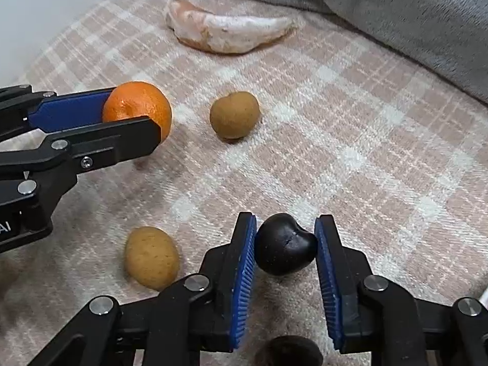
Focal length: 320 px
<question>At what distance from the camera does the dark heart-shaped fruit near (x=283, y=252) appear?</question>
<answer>That's 4.3 in.</answer>
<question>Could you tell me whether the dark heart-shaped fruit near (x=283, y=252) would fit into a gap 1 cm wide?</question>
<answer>no</answer>
